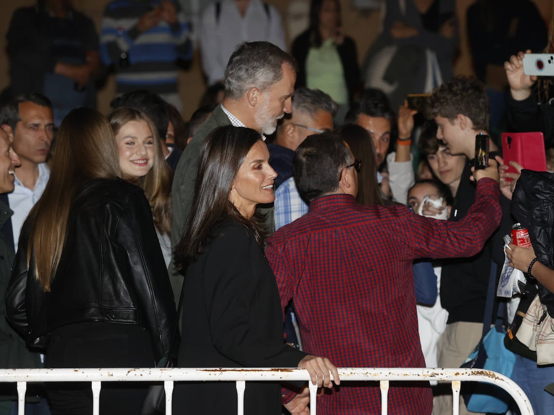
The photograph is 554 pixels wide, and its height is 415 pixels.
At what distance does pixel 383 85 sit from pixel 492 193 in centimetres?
909

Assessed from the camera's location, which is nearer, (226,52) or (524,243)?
(524,243)

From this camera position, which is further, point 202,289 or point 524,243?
point 524,243

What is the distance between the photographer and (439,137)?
776 centimetres

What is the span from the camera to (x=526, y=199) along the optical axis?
21.3 feet

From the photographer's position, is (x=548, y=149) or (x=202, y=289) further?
(x=548, y=149)

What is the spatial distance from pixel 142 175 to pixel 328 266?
7.39ft

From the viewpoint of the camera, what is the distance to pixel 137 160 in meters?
7.60

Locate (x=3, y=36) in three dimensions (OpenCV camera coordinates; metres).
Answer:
(-3.56, -2.23, 18.22)

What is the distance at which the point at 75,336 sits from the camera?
5.97 metres

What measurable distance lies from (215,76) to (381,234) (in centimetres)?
975

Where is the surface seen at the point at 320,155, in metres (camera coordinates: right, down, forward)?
(0.19, -0.23, 6.01)

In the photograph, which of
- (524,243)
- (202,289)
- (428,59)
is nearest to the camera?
(202,289)

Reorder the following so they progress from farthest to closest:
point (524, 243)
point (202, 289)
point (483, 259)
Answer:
1. point (483, 259)
2. point (524, 243)
3. point (202, 289)

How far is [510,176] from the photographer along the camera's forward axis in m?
7.05

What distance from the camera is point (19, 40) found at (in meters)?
14.5

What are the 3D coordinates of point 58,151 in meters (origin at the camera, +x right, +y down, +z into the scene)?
(-1.00, -0.26, 6.41)

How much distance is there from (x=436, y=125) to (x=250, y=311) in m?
4.39

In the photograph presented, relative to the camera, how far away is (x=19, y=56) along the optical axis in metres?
14.8

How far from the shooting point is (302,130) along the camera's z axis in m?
8.87

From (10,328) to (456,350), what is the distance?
7.83 ft

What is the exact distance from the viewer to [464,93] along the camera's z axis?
741 centimetres

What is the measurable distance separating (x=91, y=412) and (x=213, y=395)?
109 centimetres
